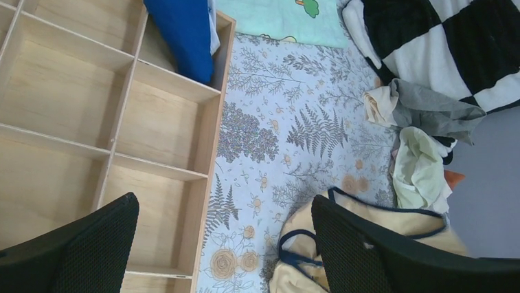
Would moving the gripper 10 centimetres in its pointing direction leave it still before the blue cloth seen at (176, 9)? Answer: Yes.
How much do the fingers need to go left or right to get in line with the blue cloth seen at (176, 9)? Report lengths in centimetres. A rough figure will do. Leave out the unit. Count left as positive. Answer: 6
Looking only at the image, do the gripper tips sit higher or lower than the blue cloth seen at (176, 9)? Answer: Lower.
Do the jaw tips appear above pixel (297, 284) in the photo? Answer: Yes.
